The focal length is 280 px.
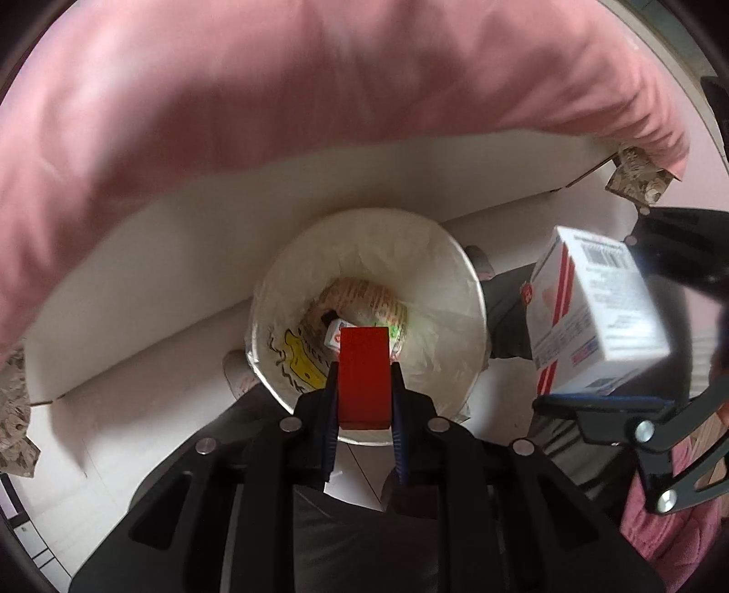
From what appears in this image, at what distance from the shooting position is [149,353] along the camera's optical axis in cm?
47.1

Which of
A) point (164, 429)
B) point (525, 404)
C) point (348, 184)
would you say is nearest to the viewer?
point (348, 184)

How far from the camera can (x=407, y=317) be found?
0.50 metres

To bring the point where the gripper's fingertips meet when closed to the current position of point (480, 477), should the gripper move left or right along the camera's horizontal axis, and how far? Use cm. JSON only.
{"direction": "right", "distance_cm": 2.7}

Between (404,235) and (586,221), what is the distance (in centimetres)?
80.3

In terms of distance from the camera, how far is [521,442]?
6.5cm

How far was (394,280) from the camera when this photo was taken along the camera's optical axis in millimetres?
465

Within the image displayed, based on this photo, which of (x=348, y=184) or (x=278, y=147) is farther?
(x=348, y=184)

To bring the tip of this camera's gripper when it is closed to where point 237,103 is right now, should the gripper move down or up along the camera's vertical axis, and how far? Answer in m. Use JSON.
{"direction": "up", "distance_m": 0.083}

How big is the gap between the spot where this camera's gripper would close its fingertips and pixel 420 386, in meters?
0.28

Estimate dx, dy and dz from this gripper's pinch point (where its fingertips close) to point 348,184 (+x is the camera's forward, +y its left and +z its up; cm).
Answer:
(11.8, 1.8, 14.8)

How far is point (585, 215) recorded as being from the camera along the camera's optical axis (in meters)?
0.69

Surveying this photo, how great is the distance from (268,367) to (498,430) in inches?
21.88

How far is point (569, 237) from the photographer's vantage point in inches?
3.18

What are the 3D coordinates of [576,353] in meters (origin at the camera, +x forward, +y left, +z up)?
(0.070, -0.067, -0.016)

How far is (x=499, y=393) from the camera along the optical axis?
0.57 m

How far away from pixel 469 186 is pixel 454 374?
28.4cm

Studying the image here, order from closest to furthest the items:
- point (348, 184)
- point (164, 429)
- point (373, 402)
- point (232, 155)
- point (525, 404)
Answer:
point (232, 155) < point (373, 402) < point (348, 184) < point (164, 429) < point (525, 404)

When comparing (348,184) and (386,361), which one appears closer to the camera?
(386,361)

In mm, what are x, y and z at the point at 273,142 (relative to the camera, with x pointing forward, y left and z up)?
(69, 28, 47)

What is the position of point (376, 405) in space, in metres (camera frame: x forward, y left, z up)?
(0.095, -0.003, -0.036)

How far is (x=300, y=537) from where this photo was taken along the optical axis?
0.12 meters

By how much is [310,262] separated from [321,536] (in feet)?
0.90

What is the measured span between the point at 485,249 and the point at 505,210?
139mm

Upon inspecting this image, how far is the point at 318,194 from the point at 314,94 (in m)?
0.20

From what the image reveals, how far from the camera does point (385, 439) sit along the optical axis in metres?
0.21
